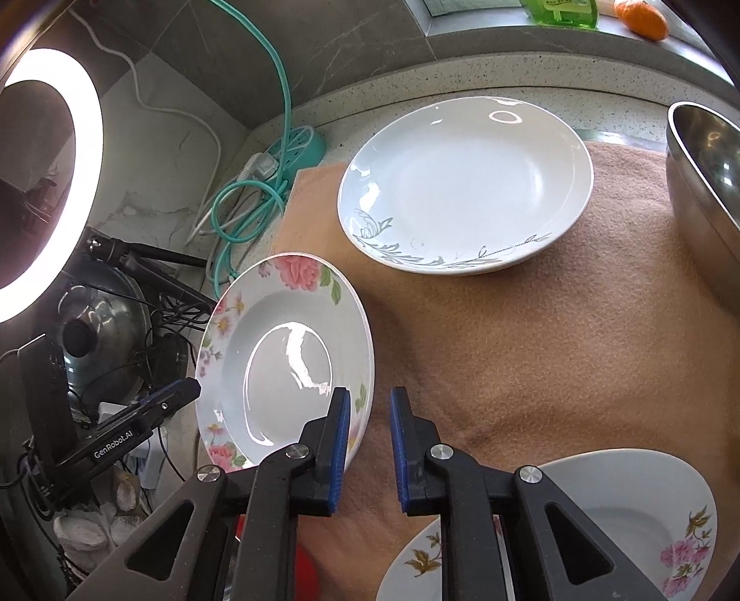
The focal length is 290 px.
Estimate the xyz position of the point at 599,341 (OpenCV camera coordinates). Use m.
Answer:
(0.121, 0.019, 0.117)

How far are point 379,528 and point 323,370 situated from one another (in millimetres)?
112

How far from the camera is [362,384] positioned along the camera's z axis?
14.4 centimetres

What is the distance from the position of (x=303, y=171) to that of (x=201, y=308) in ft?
0.618

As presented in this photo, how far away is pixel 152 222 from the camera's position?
32.6 cm

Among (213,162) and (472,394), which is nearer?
(472,394)

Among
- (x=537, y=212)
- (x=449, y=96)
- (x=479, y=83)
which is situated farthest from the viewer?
(x=449, y=96)

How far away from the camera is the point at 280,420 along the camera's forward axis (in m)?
0.193

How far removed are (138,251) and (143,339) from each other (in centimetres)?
24.4

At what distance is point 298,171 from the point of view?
0.285 meters

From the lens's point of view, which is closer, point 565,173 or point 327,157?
point 565,173

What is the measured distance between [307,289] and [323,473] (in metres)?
0.143

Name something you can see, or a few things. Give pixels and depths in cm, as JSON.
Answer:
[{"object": "peach towel", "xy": [532, 351], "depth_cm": 13.4}]

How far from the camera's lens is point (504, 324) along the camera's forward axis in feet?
0.482

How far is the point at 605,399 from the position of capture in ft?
0.344

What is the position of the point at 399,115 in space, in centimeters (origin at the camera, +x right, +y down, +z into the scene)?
(3.8, -24.3, 32.4)

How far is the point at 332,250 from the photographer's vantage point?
8.96 inches

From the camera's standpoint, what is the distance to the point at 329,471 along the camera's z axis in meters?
0.068
